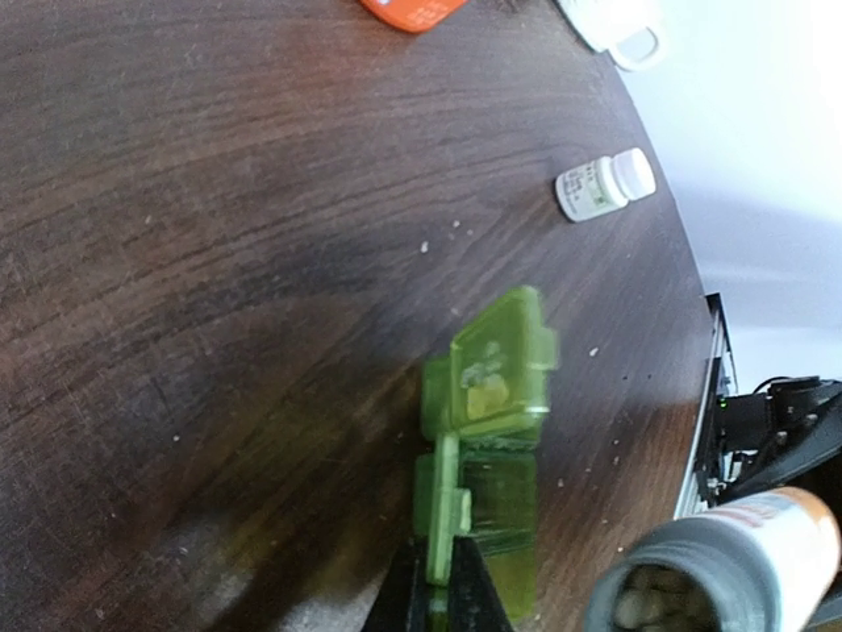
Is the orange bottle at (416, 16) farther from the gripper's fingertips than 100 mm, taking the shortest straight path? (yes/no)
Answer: Yes.
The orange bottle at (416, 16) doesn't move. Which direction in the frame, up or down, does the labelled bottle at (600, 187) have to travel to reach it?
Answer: Up.
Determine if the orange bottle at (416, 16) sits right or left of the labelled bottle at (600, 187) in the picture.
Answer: Left.
